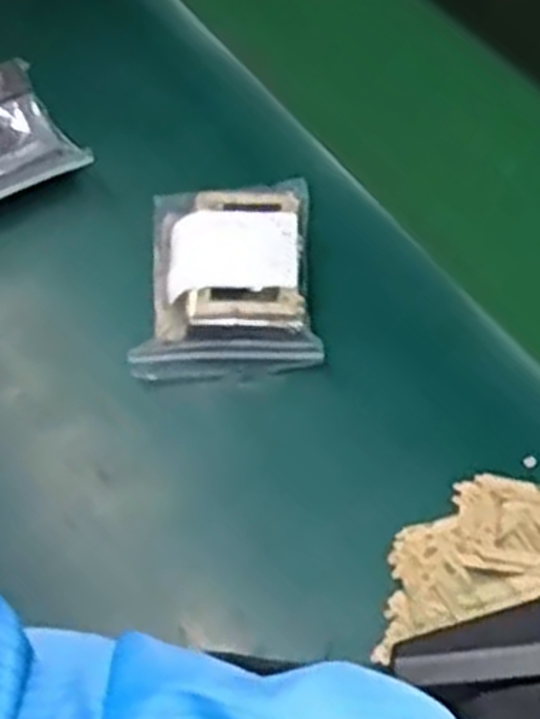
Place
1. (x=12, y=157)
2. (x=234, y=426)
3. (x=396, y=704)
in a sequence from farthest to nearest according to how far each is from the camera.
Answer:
(x=12, y=157)
(x=234, y=426)
(x=396, y=704)

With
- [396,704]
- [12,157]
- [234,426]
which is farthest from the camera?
[12,157]

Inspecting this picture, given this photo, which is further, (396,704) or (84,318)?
(84,318)

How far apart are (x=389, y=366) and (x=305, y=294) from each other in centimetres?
5.3

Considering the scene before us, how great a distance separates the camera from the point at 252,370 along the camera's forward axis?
19.41 inches

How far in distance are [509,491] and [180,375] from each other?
157 mm

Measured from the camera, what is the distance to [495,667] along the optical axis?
305 mm

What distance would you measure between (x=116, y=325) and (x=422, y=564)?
0.19 metres

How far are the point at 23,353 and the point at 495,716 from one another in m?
0.32

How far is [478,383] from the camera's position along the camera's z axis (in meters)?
0.47

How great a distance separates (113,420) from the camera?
1.633 feet

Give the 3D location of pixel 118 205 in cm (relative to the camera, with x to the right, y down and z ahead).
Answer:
(-8.1, -8.3, 56.3)

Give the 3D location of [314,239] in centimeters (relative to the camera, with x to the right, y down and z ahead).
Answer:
(2.2, -6.0, 52.0)

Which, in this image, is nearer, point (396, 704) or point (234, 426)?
point (396, 704)

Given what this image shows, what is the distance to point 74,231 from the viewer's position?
1.838ft

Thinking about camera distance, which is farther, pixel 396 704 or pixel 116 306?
pixel 116 306

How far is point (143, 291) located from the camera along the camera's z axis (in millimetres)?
531

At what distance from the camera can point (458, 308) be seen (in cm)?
48.6

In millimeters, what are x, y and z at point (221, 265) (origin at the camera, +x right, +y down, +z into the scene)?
(-23, -46, 507)

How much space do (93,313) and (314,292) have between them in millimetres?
111

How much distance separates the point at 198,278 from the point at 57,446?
101 mm

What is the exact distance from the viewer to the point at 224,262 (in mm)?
507

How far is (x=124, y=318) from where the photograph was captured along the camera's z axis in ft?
1.71
